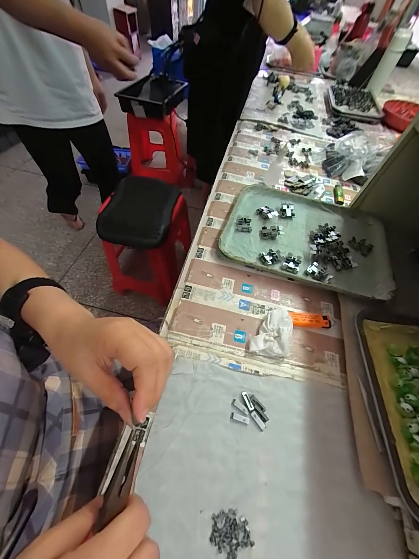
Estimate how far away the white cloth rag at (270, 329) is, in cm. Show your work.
Edges: (279, 306), (278, 358)
Actual size ≈ 8.5 cm
Size in pixels = √((279 - 278)² + (358 - 306)²) = 52 px
Focal length ≈ 220 px
Distance from the camera = focal length × actual size / size in pixels = 220 × 8.5 / 52 = 36.0 cm
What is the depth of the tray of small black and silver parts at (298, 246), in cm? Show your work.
Edges: (220, 235), (395, 286)
Actual size ≈ 41.2 cm
Size in pixels = √((395 - 220)² + (286 - 235)²) = 182 px
Distance from the camera = focal length × actual size / size in pixels = 220 × 41.2 / 182 = 49.8 cm
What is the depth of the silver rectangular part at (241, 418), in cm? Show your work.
Edges: (230, 415), (249, 422)
Actual size ≈ 2.7 cm
Size in pixels = √((249 - 230)² + (422 - 415)²) = 20 px
Distance from the camera = focal length × actual size / size in pixels = 220 × 2.7 / 20 = 29.7 cm
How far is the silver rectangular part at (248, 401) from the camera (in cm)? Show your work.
Edges: (243, 391), (251, 411)
Actual size ≈ 3.1 cm
Size in pixels = √((251 - 243)² + (411 - 391)²) = 22 px
Distance from the camera = focal length × actual size / size in pixels = 220 × 3.1 / 22 = 31.0 cm
